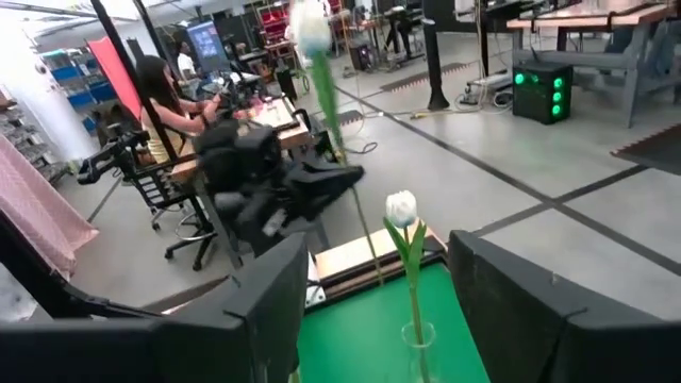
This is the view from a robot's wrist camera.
Query: What's the distance from my viewpoint to the long leaf seen at (402, 250)?
1) 49.7 cm
2) 15.5 cm
3) 27.7 cm
Result: 1
Query: Confirm or deny: the white tulip seen at (400, 202) is wider than 7 cm.
1) Yes
2) No
Result: 2
